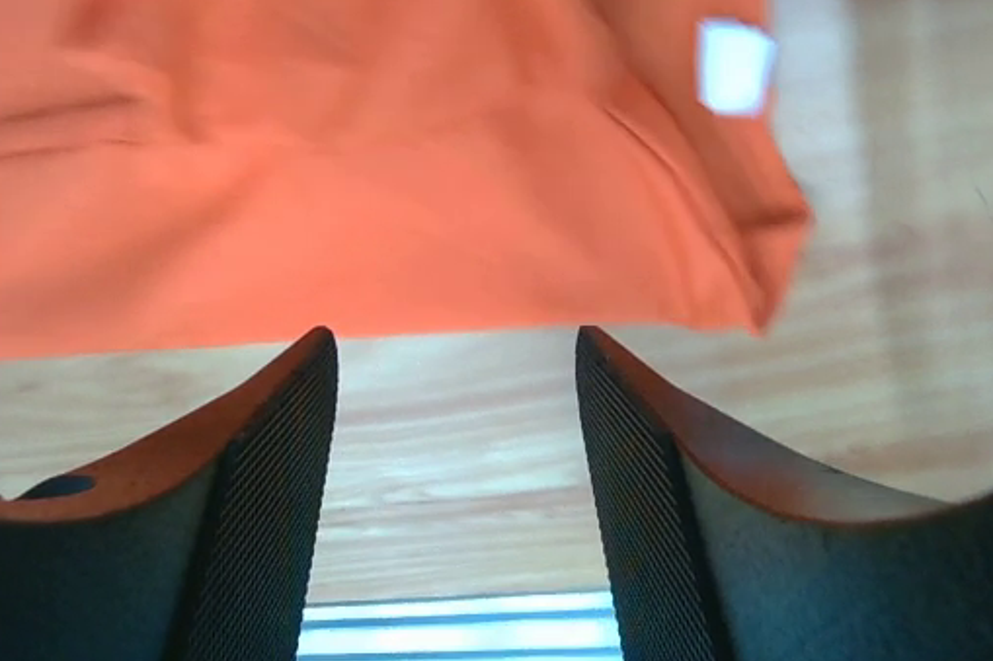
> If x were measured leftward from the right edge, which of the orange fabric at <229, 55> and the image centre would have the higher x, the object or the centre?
The object.
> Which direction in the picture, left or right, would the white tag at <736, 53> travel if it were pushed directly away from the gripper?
Right.
